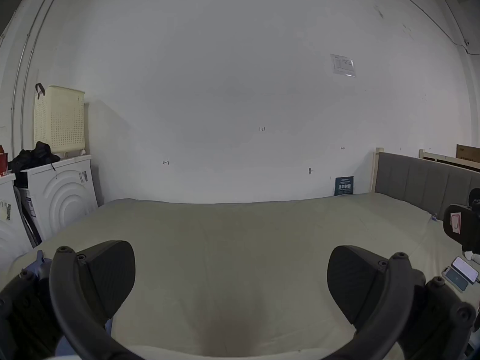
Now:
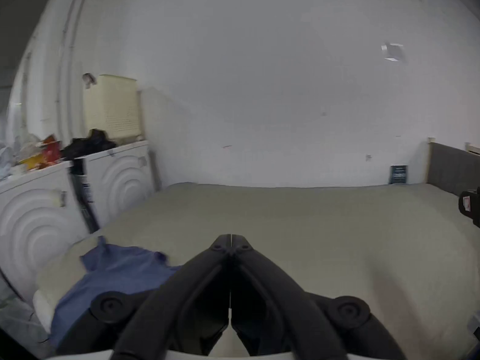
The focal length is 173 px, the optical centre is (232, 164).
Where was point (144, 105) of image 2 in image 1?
[90, 118]
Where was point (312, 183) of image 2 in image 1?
[252, 198]
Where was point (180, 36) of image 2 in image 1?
[129, 49]
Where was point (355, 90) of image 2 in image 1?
[297, 105]
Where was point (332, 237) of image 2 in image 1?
[261, 256]
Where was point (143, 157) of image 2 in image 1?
[85, 172]
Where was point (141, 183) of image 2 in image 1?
[83, 199]
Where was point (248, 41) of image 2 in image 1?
[191, 56]
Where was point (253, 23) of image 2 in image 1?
[199, 38]
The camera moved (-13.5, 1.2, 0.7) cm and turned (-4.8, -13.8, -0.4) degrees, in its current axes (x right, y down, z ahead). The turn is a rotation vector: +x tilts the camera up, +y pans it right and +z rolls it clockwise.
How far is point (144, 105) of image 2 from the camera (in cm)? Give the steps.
Same point in image 1: (90, 118)
Lens distortion: too large to triangulate
Estimated depth ≈ 125.0 cm
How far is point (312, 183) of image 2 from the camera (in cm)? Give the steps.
Same point in image 1: (252, 198)
Lens distortion: too large to triangulate
Estimated depth ≈ 108.2 cm
